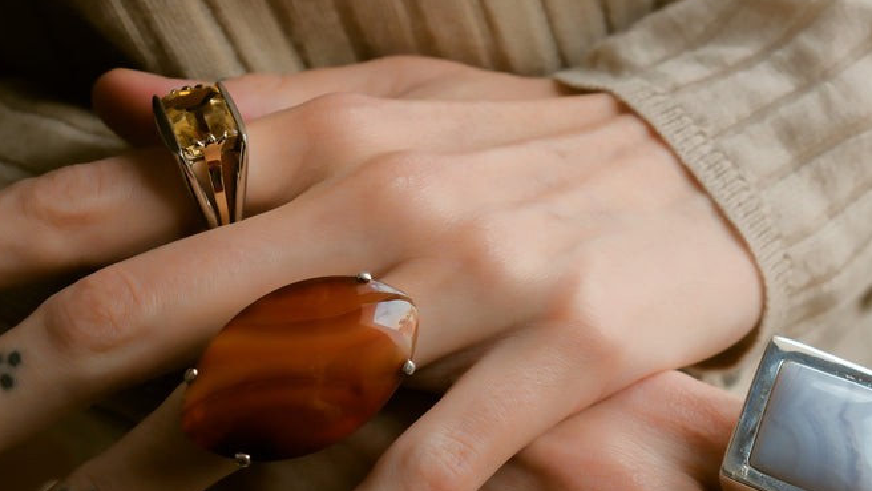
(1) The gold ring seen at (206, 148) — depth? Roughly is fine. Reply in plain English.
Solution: The gold ring seen at (206, 148) sits 9 in from the camera.
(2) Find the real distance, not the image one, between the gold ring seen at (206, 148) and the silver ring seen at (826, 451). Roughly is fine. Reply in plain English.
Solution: The silver ring seen at (826, 451) lies at a distance from the gold ring seen at (206, 148) of about 5 in.
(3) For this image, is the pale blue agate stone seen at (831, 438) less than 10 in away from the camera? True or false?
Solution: True
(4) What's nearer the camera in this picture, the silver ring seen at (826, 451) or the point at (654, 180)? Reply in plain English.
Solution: From the camera's viewpoint, the closer of the silver ring seen at (826, 451) and the point at (654, 180) is the silver ring seen at (826, 451).
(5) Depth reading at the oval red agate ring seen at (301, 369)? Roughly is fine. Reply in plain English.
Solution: The estimated depth of the oval red agate ring seen at (301, 369) from the camera is 8 in.
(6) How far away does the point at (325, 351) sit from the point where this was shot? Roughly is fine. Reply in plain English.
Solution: The depth of the point at (325, 351) is 8 in.
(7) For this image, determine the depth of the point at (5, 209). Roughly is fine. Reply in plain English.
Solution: The depth of the point at (5, 209) is 9 in.
